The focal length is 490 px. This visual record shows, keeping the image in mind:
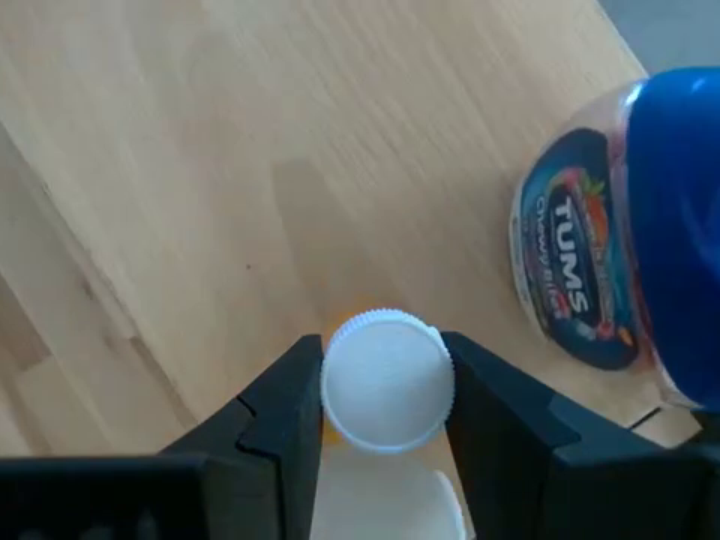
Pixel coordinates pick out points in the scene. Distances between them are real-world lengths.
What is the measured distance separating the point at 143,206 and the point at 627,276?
14.3 cm

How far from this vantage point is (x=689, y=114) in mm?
90

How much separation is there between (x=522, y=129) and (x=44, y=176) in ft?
0.538

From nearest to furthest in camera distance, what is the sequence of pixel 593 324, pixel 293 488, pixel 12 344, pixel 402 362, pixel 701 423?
1. pixel 293 488
2. pixel 402 362
3. pixel 593 324
4. pixel 701 423
5. pixel 12 344

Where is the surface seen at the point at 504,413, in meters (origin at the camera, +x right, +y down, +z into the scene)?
(0.021, 0.021, 0.072)

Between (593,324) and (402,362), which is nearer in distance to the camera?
(402,362)

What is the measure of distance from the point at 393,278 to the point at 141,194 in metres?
0.090

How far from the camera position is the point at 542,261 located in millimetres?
138

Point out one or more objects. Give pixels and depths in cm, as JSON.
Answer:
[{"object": "big blue bottle", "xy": [662, 239], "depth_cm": 9.1}]

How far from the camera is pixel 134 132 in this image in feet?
0.528

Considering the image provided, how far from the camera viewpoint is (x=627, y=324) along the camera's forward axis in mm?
105

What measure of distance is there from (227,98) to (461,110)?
0.080 meters

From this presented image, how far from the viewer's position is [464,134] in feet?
0.552

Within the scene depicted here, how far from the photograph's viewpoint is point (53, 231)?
305mm

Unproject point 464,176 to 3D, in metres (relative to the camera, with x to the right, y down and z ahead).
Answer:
(0.035, -0.032, 0.168)

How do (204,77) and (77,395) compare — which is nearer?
(204,77)

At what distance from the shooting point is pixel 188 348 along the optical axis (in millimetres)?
159

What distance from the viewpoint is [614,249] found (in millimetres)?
104
